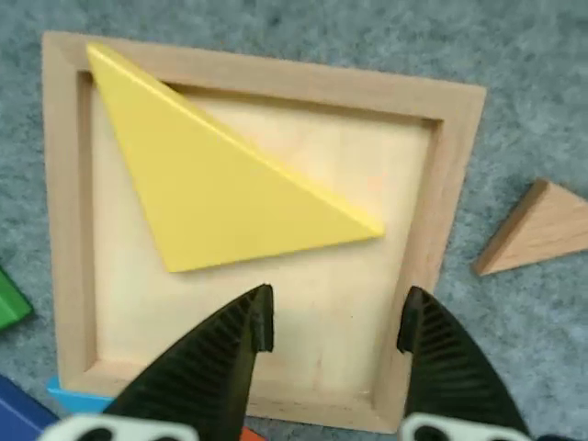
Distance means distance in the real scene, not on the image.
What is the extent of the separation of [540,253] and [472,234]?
0.064ft

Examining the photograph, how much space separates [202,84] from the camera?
11.4 cm

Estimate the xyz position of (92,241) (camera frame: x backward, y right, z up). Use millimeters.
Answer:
(-135, -69, -7)

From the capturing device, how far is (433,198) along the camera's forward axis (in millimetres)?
120

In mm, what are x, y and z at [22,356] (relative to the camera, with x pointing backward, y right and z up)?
(-154, -105, -51)

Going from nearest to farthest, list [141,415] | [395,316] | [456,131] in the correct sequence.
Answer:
[141,415], [456,131], [395,316]

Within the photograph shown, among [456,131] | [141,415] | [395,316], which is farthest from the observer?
[395,316]

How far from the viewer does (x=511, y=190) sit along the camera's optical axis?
12.7cm

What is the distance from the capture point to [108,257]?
13.7cm

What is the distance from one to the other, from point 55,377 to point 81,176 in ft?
0.267

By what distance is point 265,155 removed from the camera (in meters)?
0.119

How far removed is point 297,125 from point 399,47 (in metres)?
0.036

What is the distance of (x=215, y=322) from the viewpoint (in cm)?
10.4

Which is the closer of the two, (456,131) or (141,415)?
(141,415)

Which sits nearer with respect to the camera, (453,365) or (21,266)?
(453,365)

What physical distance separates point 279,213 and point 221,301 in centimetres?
4.1

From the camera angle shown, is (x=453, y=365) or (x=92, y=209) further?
(x=92, y=209)

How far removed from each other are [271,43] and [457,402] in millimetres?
101

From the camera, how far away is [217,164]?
119 mm

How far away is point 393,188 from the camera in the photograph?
0.415ft

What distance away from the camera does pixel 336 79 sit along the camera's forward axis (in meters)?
0.111

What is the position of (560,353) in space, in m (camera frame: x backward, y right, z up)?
(-0.143, 0.088, -0.046)

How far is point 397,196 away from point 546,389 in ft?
0.299
